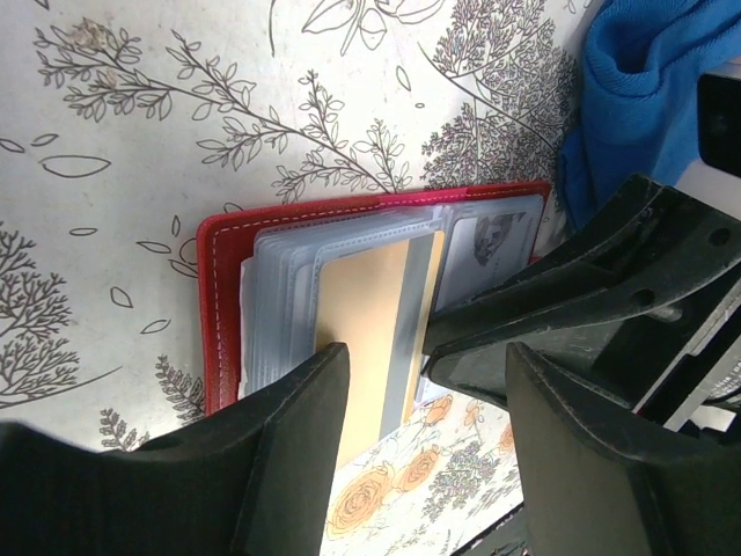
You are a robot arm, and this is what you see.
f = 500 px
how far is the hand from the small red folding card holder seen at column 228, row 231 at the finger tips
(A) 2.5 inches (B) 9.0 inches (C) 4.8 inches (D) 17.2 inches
(A) 2.5 inches
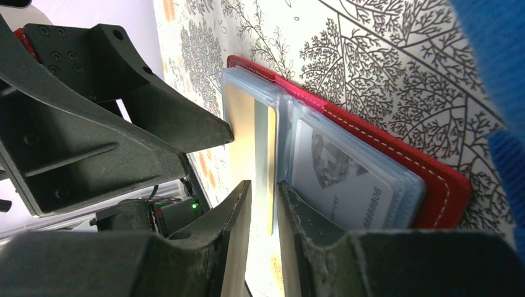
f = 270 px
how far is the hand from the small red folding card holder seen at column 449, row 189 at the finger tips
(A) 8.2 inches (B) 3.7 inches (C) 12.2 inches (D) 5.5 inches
(B) 3.7 inches
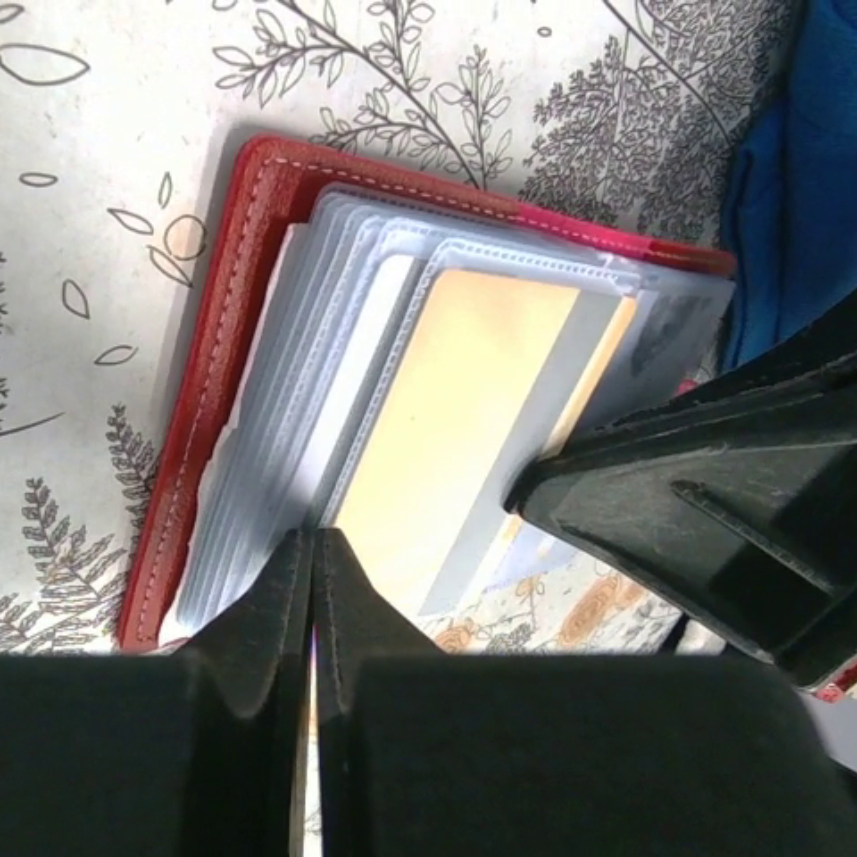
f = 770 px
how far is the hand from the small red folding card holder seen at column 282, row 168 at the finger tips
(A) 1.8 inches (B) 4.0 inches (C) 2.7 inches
(C) 2.7 inches
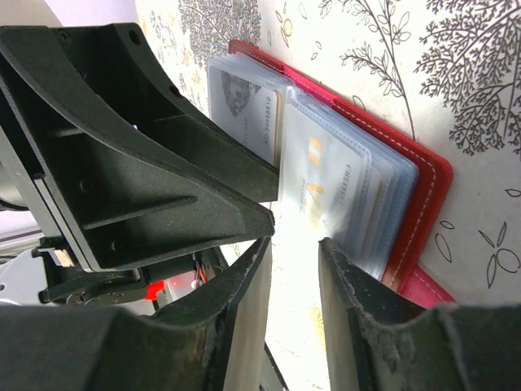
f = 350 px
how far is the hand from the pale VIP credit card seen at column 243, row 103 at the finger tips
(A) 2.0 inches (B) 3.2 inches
(B) 3.2 inches
